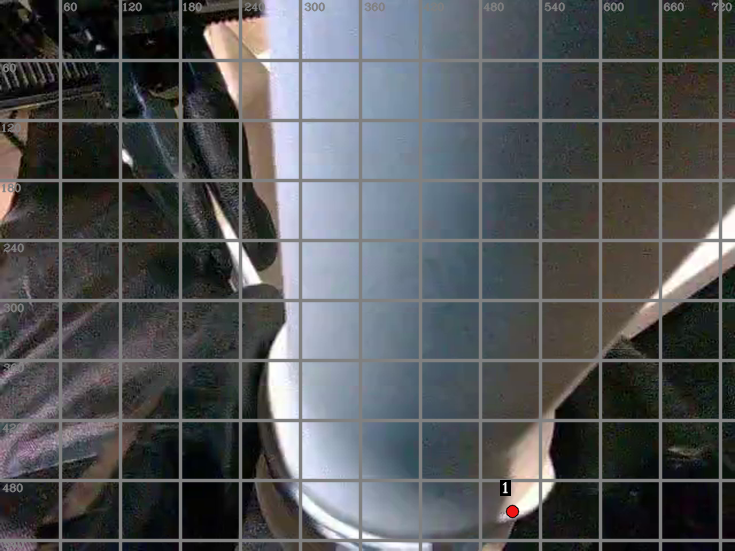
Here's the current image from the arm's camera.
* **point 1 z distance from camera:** 7.8 centimeters
